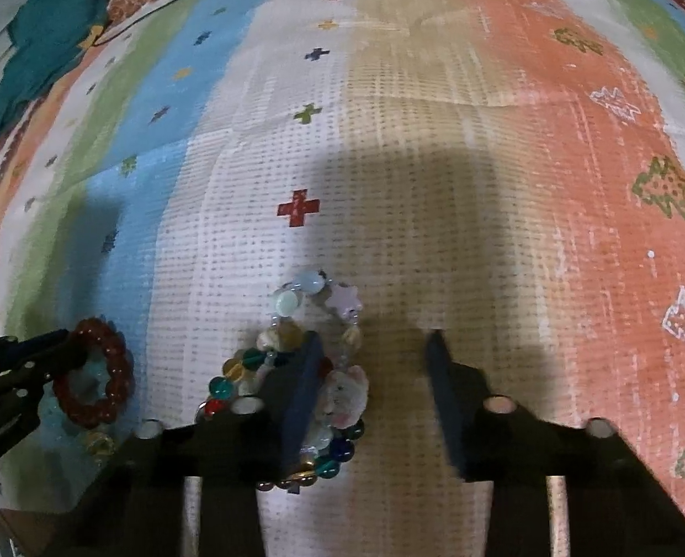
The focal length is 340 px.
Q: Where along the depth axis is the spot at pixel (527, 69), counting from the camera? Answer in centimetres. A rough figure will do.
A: Approx. 16 centimetres.
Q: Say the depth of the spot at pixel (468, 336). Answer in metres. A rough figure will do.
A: Approx. 0.12 metres.
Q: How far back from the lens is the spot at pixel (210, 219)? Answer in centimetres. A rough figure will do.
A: Approx. 17 centimetres.
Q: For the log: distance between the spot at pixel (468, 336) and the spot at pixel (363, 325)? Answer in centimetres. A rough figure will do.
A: Approx. 4 centimetres.
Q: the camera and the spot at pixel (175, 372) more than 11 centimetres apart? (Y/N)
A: Y.
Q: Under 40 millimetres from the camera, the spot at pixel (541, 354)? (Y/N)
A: N.
